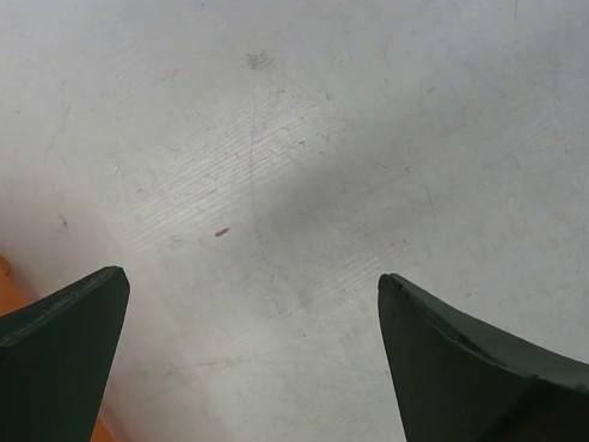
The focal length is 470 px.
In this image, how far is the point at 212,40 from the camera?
1.121 ft

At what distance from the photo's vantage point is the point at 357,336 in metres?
0.37

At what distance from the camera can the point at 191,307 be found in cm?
36.5

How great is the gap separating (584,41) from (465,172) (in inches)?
4.83

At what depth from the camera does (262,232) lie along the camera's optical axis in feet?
1.18

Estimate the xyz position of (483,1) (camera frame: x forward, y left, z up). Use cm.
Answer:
(34.1, -13.4, 15.6)

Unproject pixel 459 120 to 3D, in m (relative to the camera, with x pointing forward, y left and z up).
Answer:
(0.351, -0.120, 0.074)

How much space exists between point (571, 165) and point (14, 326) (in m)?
0.38

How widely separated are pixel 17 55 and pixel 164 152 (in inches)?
5.21

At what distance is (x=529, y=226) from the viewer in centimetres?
36.1

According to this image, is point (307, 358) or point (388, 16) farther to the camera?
point (307, 358)

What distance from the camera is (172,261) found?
1.183 feet

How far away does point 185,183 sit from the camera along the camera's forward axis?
354 millimetres

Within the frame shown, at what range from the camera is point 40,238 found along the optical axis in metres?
0.36

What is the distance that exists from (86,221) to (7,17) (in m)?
0.16

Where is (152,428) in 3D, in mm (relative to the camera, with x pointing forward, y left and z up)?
(377, 117, -171)

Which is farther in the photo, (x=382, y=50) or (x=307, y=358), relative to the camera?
(x=307, y=358)

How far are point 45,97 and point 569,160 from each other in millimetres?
393

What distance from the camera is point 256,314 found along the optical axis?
36.7 cm

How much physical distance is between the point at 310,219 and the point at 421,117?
110 millimetres
